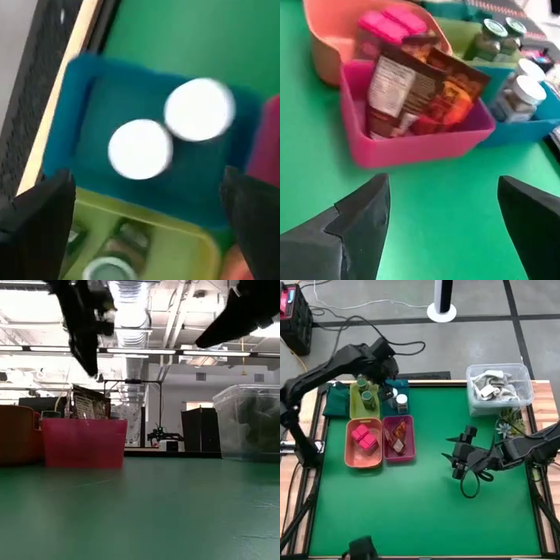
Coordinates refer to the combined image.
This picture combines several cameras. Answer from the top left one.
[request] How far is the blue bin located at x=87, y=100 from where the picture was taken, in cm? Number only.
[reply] 30.4
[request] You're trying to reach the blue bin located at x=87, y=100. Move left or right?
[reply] left
